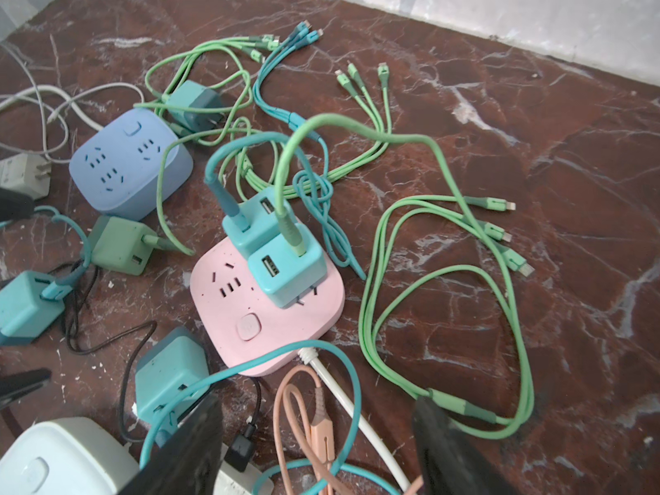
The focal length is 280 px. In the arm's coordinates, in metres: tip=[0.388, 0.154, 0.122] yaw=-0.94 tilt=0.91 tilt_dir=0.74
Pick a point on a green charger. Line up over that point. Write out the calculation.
Green charger: pixel (124, 241)
Going straight down, the gripper lands at: (332, 398)
Gap right in the image ≈ -0.171 m
Gap up in the image ≈ 0.113 m
Image right, in the arm's axes = (cos(yaw), sin(yaw)) = (cos(-0.94), sin(-0.94)) = (0.590, -0.808)
Image up, in the arm's axes = (-sin(yaw), cos(yaw)) = (0.808, 0.590)
Move = gap right × image right + gap up × image up = -0.171 × (0.590, -0.808) + 0.113 × (0.808, 0.590) = (-0.010, 0.205) m
New position = tip + move = (0.388, 0.154) + (-0.010, 0.205) = (0.378, 0.359) m
Distance to move = √((-0.010)² + 0.205²) = 0.205 m
Lined up already (within 0.02 m)? 0.205 ≥ 0.02, so no
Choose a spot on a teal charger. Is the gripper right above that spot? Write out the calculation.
Teal charger: pixel (171, 366)
Going straight down, the gripper lands at: (332, 398)
Gap right in the image ≈ -0.102 m
Gap up in the image ≈ 0.019 m
Image right, in the arm's axes = (cos(yaw), sin(yaw)) = (cos(-0.94), sin(-0.94)) = (0.590, -0.808)
Image up, in the arm's axes = (-sin(yaw), cos(yaw)) = (0.808, 0.590)
Move = gap right × image right + gap up × image up = -0.102 × (0.590, -0.808) + 0.019 × (0.808, 0.590) = (-0.045, 0.094) m
New position = tip + move = (0.388, 0.154) + (-0.045, 0.094) = (0.343, 0.248) m
Distance to move = √((-0.045)² + 0.094²) = 0.104 m
Lined up (within 0.02 m)? 0.104 ≥ 0.02, so no
